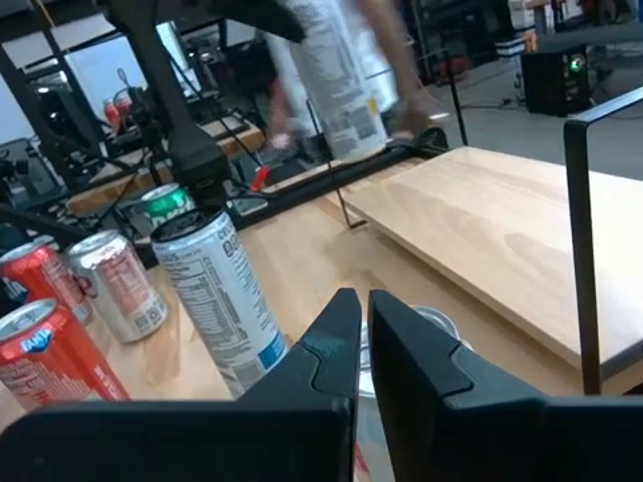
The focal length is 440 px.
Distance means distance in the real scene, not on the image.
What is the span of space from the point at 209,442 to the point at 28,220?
0.829m

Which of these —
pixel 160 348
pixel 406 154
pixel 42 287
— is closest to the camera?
pixel 160 348

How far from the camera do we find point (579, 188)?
18.2 centimetres

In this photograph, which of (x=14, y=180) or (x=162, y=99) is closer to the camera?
(x=162, y=99)

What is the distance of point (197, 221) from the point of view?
0.313 metres

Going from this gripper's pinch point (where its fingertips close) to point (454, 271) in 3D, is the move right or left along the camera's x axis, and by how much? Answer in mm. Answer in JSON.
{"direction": "right", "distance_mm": 93}

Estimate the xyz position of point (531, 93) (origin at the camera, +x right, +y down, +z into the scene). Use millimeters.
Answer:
(1580, -1114, 3199)

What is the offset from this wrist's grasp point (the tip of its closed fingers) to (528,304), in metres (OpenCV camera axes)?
(0.123, 0.024, 0.172)

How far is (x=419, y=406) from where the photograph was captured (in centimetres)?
6.4

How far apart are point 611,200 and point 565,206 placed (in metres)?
0.035

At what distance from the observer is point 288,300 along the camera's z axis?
450 millimetres

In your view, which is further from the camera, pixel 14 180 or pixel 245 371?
pixel 14 180

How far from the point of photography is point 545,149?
8.186 feet

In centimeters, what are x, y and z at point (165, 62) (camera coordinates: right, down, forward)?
(-22.2, -25.5, 61.9)

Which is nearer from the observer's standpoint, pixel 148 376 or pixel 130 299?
pixel 148 376

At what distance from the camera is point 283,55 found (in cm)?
39.6

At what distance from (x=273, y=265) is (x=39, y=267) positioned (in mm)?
332

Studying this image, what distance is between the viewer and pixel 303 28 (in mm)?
369

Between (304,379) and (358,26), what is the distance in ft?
1.262

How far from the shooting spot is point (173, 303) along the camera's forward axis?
0.609m

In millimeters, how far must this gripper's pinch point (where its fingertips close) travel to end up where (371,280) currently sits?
319

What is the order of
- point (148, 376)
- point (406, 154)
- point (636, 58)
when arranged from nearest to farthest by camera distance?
point (148, 376) < point (406, 154) < point (636, 58)

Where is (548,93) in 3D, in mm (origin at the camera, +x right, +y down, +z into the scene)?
(1645, -1071, 3070)

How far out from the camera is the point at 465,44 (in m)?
4.044

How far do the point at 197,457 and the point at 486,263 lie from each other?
0.337 meters

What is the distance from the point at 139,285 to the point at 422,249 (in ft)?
1.158

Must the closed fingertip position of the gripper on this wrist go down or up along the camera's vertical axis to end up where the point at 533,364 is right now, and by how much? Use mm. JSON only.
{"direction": "down", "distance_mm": 62}
